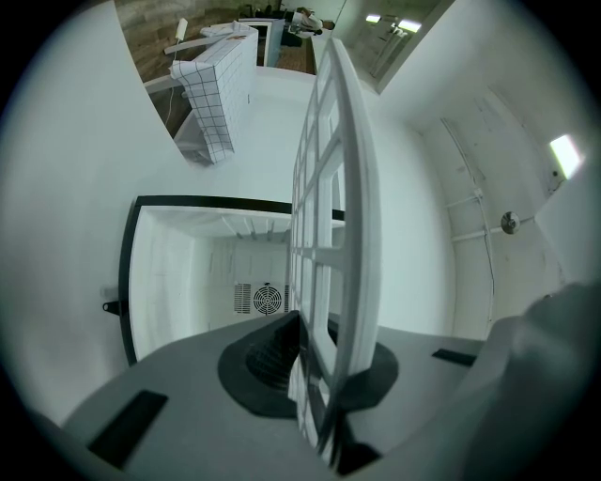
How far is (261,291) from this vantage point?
1.300 ft

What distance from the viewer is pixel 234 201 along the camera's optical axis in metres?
0.222

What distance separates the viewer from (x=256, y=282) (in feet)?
1.323

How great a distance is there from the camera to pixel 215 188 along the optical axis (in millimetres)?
711

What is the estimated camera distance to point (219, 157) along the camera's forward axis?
690 mm

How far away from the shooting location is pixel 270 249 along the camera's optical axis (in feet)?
1.396

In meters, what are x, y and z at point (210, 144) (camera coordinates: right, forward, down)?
(-0.462, 0.571, -0.491)

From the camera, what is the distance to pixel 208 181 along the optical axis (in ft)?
2.305

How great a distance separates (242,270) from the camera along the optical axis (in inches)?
15.81

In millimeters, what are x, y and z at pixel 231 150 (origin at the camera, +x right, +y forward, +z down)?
(-402, 690, -516)

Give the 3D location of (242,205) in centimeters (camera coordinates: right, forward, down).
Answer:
(-9.9, 22.6, -5.9)

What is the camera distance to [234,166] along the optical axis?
0.761 metres
